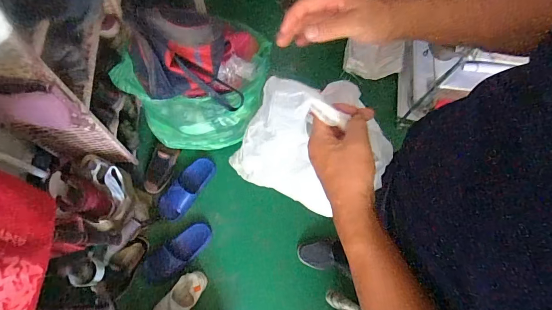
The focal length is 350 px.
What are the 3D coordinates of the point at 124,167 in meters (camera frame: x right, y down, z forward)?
(-0.598, 0.050, 1.371)

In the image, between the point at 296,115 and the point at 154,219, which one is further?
the point at 154,219

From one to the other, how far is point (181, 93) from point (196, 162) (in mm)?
425

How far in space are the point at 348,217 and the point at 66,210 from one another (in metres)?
1.129

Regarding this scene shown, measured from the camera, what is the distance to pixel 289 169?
535 mm

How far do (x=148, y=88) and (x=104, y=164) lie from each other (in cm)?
38.5

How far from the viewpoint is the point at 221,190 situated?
154.6 centimetres

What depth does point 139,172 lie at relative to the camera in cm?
140.5

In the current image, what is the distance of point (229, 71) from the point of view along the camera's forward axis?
1.169 m

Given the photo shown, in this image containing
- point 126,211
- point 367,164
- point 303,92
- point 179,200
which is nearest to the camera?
point 367,164

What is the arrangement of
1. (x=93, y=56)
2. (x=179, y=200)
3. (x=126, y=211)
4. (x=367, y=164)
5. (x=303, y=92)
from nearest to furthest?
1. (x=367, y=164)
2. (x=303, y=92)
3. (x=93, y=56)
4. (x=126, y=211)
5. (x=179, y=200)

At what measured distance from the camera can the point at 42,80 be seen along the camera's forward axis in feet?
2.787

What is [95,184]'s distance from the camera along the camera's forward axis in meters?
1.281

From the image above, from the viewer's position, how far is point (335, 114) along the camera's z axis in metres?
0.411

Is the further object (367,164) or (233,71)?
(233,71)

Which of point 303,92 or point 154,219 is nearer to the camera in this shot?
point 303,92

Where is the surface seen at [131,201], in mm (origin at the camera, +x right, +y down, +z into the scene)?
(-559, 181, 1344)

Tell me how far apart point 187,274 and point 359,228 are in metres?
1.191

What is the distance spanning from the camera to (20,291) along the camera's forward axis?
1.625 ft

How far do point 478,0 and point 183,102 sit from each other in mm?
943

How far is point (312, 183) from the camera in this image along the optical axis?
54.5cm

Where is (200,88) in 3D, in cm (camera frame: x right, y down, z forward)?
(-24.8, -21.8, 114.7)

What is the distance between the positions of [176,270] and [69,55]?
0.866m
